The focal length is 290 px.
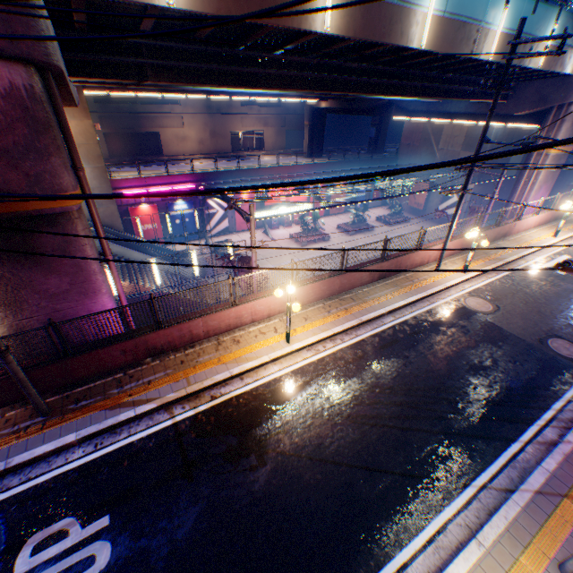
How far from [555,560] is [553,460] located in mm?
2323

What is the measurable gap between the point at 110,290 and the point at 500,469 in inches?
490

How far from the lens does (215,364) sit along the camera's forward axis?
9.37 meters

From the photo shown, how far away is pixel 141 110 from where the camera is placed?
4097 cm

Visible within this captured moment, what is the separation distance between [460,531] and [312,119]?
47.4 meters

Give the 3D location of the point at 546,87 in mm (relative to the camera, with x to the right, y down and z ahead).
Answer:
(17773, -13613, 19578)

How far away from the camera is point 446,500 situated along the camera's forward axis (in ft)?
21.2

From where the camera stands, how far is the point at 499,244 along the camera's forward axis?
18375 mm

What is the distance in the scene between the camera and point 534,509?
618 cm

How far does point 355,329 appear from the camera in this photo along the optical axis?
11359 millimetres

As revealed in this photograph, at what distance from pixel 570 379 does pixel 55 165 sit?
16.6 meters

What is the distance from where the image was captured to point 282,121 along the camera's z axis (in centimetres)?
5216

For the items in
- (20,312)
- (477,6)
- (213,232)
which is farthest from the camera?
(213,232)

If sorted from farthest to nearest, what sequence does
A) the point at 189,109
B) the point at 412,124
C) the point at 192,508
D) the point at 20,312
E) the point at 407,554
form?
the point at 189,109
the point at 412,124
the point at 20,312
the point at 192,508
the point at 407,554

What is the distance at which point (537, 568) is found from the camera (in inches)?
212

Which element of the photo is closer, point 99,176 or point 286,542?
point 286,542

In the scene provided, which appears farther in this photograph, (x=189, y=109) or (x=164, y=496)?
(x=189, y=109)

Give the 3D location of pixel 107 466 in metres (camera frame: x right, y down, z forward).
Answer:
(-4.30, 4.34, 6.89)

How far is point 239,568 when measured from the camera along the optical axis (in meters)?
5.44

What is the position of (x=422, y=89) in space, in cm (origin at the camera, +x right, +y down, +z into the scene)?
(813, -1183, 1717)

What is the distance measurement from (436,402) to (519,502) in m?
2.72

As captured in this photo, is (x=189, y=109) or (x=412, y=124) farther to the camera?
(x=189, y=109)

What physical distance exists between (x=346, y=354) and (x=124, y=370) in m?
7.37
